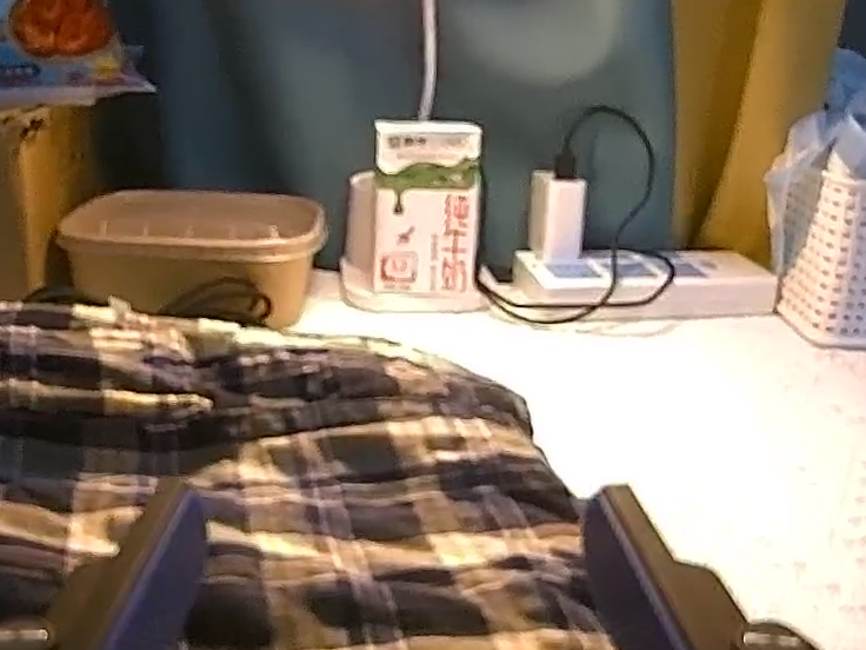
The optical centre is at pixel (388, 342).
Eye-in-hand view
**Question:** In centimetres, what is the displacement from the camera's optical center to the power strip? Use the axes x forward, y left, z up.
**Answer:** (46.4, -22.7, 2.7)

